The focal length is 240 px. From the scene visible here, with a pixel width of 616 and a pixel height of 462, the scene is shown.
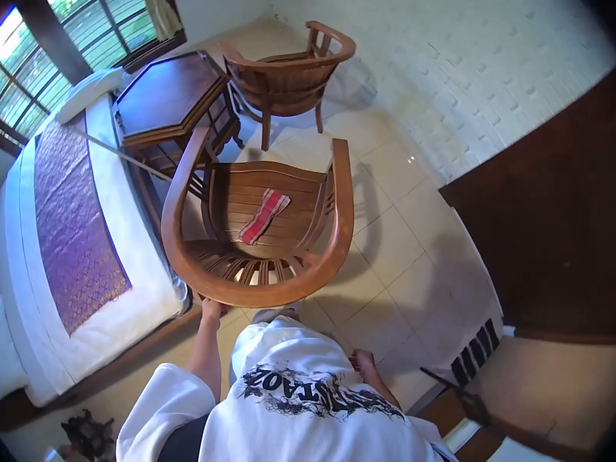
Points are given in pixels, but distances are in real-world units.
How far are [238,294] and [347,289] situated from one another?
91.0 cm

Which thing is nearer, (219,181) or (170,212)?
(170,212)

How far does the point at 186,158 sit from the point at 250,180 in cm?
34.2

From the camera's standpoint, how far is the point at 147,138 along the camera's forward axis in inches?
30.58

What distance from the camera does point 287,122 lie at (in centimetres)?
150.8

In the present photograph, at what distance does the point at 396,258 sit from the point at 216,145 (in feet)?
3.986

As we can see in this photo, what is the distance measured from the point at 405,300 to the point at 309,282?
1045mm

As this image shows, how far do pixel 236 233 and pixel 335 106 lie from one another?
1.165 m

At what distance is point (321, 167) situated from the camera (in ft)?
4.951

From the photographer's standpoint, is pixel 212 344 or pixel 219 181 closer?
pixel 212 344

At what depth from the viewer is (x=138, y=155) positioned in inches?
33.06

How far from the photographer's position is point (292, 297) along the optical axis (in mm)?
576

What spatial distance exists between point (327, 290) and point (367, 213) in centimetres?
52.9

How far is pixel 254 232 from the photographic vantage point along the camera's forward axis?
0.957 m

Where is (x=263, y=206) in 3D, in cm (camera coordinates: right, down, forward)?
(-18.7, -10.5, 99.2)

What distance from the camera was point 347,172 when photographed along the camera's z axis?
2.469ft

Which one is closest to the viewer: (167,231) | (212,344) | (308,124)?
(212,344)

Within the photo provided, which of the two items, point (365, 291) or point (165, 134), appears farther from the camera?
point (365, 291)

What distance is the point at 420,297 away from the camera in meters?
1.355

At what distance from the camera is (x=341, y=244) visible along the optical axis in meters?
0.649

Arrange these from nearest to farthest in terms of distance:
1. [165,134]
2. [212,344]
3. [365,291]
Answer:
[212,344]
[165,134]
[365,291]

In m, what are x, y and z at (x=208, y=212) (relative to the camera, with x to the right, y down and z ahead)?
(-0.398, -0.075, 0.894)

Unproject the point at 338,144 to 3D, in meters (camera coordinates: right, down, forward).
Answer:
(0.109, -0.307, 0.795)
